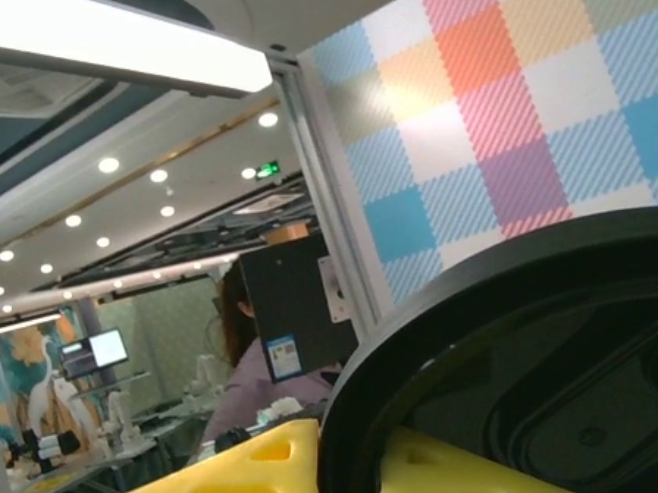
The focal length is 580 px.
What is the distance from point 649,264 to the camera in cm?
6.8

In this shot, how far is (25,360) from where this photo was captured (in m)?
3.600

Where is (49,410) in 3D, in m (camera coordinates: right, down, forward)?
(-1.689, 0.988, 3.515)

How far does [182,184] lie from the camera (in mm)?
4516

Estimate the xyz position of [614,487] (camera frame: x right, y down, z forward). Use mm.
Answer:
(49, 41, 98)

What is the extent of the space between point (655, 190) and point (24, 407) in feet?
12.236

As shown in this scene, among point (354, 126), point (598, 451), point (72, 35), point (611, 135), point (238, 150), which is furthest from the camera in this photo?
point (238, 150)

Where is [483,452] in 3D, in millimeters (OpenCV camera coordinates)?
(26, 35, 98)

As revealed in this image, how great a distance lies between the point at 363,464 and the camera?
0.267ft

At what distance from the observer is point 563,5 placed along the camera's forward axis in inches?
25.83

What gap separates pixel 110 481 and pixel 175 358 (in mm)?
1132

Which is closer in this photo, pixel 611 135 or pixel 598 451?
pixel 598 451

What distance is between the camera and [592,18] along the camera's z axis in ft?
2.111

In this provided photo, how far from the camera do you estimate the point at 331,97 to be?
797mm

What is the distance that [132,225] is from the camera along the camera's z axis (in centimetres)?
452.8

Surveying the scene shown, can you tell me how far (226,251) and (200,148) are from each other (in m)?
0.830

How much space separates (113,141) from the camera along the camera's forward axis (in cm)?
405.1

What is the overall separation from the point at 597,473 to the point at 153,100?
12.756ft

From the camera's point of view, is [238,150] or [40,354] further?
[238,150]

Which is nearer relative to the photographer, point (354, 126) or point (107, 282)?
point (354, 126)

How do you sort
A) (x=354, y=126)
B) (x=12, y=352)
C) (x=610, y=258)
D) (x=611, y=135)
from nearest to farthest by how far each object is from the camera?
(x=610, y=258) < (x=611, y=135) < (x=354, y=126) < (x=12, y=352)

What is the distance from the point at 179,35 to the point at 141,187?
418.6 centimetres

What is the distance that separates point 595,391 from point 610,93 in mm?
652
